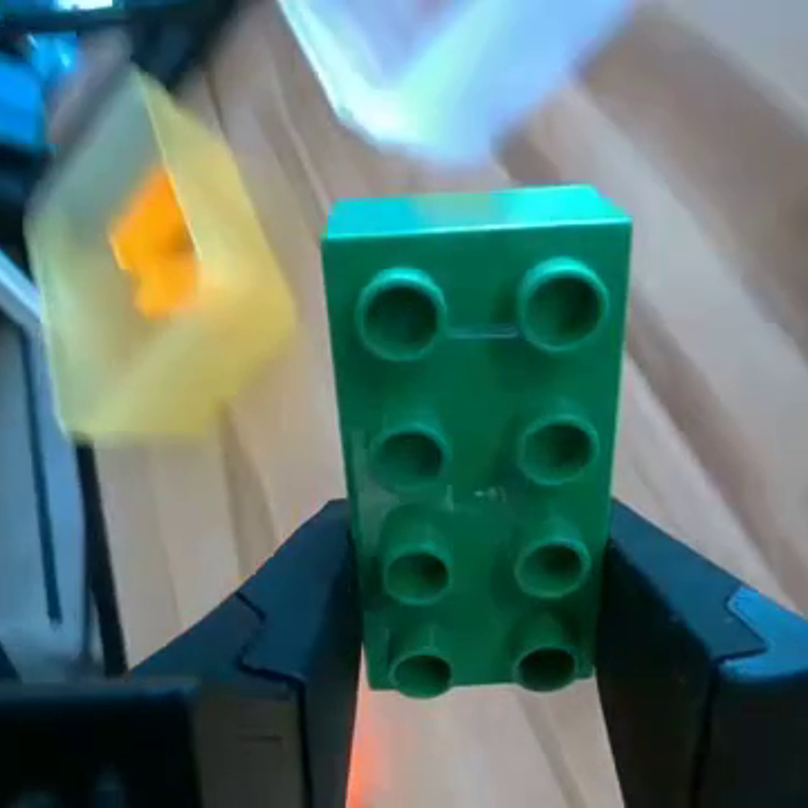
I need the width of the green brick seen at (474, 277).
Approximately 3.1 centimeters.
